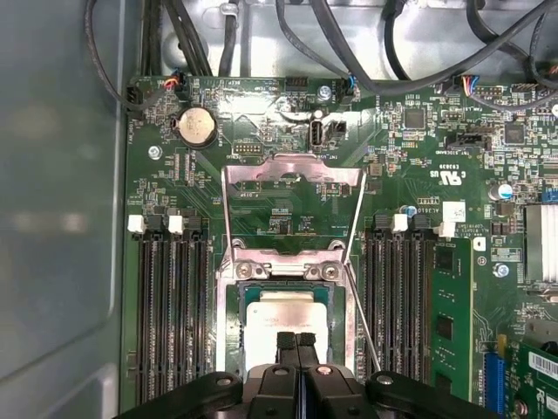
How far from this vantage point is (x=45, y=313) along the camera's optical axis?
0.130 metres

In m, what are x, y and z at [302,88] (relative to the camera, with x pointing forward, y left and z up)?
(0.193, -0.014, 0.070)

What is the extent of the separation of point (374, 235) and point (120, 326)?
14.6 cm

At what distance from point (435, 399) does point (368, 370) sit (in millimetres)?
100

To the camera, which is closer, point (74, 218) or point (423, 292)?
point (74, 218)

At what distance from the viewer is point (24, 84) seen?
116 mm

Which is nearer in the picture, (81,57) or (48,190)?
(48,190)

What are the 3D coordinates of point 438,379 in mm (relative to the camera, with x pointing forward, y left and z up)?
(177, -83, -86)

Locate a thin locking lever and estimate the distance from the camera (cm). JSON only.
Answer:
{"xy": [363, 318], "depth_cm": 18.6}

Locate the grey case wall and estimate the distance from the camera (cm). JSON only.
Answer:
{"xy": [61, 200], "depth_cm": 13.9}

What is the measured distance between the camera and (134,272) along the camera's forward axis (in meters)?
0.188

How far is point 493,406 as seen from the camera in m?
0.185

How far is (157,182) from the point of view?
0.192m

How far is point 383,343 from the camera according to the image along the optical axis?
18.9cm

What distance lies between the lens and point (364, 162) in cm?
19.5

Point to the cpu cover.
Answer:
(293, 170)

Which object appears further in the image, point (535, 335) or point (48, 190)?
point (535, 335)

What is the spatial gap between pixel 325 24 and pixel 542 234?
15.6cm

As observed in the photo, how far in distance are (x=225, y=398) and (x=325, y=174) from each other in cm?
9.1

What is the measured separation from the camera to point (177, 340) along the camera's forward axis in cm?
18.7
